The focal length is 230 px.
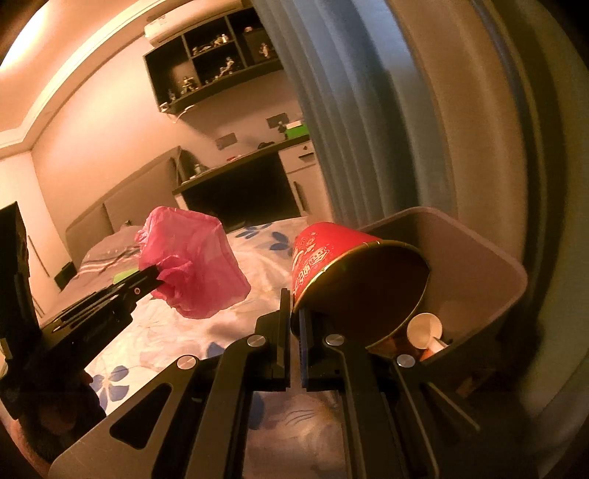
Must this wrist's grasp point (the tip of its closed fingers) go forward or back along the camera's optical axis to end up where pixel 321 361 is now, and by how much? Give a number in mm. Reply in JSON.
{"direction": "back", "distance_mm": 56}

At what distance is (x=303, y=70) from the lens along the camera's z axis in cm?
77.0

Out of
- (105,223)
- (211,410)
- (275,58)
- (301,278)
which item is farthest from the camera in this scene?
(105,223)

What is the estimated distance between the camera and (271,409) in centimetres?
16.7

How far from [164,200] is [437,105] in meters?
1.77

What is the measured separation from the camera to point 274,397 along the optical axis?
17.8cm

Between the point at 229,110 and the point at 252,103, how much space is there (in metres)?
0.20

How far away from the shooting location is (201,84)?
126.3cm

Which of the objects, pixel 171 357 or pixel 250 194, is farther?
pixel 250 194

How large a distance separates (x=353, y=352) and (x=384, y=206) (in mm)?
623

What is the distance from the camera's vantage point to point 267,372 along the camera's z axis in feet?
0.23

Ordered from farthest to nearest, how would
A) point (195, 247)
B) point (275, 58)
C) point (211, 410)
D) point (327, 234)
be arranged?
point (275, 58) > point (195, 247) > point (327, 234) > point (211, 410)

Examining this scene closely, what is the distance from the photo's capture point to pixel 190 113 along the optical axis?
1540 mm

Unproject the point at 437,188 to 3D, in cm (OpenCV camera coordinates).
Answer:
(31.9, -11.8, 42.3)

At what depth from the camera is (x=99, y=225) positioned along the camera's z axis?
1.58 metres

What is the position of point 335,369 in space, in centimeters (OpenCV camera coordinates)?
(1.5, 4.4, 6.9)

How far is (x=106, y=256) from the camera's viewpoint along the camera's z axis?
53.03 inches

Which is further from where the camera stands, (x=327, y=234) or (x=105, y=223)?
(x=105, y=223)

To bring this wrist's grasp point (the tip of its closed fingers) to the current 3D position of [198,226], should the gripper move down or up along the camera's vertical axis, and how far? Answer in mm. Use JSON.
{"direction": "up", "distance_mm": 50}

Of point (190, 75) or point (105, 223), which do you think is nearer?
point (190, 75)

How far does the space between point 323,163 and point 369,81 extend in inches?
29.25

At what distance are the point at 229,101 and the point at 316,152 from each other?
0.97m

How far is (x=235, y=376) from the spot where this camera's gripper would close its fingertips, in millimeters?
71

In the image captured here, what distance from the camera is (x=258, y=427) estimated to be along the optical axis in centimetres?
15.0

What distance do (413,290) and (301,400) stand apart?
0.14 metres

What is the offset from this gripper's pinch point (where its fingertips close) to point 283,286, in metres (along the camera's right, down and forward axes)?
(-0.015, 0.028, 0.194)

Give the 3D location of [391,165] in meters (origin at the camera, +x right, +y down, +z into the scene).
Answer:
(0.261, -0.200, 0.545)
